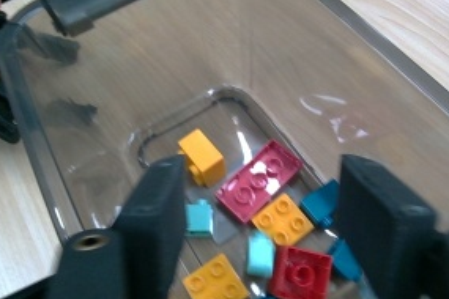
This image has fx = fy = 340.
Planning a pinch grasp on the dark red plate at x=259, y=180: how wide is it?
~3.0 centimetres
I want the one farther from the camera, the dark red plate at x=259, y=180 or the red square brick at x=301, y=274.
the dark red plate
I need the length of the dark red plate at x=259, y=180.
~6.3 centimetres
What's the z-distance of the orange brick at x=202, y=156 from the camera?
~24.4 centimetres
